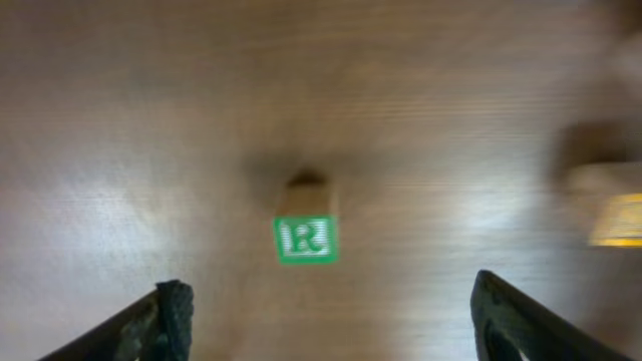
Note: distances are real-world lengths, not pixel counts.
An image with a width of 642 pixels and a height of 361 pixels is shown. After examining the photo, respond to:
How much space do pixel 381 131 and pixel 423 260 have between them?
0.09 metres

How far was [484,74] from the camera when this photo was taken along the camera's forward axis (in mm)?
153

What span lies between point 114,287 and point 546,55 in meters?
0.29

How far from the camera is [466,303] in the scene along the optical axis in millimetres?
225

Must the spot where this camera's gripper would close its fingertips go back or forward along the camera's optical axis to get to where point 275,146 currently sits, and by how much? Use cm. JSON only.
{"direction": "forward", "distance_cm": 7.9}

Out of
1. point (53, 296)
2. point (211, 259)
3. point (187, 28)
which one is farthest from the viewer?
point (53, 296)

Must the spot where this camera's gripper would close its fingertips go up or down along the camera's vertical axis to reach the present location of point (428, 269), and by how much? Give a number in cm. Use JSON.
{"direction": "down", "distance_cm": 2.3}

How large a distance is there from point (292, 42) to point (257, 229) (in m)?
0.11

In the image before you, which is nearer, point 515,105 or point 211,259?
point 515,105

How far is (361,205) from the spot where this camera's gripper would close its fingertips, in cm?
10.0

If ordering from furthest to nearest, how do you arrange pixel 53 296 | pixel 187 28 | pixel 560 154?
pixel 53 296 → pixel 560 154 → pixel 187 28

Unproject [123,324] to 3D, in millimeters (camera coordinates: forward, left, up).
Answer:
(69, 42, -31)

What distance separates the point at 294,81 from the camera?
15.8cm

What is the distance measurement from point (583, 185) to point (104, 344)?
0.22 m

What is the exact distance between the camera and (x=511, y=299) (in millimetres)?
75

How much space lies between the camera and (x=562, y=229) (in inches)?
7.60

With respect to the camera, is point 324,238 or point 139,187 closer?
point 324,238

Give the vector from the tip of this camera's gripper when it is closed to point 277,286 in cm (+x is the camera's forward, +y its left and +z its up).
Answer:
(12.9, 3.0, -3.8)

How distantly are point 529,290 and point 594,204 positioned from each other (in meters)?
0.07

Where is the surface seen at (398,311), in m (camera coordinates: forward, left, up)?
(0.232, -0.055, -0.093)

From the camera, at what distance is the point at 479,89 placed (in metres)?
0.16

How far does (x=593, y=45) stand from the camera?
5.71 inches

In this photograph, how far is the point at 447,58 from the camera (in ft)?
0.49

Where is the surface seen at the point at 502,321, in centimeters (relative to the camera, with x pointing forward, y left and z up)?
(7.6, -4.2, -3.3)

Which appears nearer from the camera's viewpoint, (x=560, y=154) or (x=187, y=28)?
(x=187, y=28)

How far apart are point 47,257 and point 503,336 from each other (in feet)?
0.88

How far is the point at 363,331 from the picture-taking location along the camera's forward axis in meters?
0.24
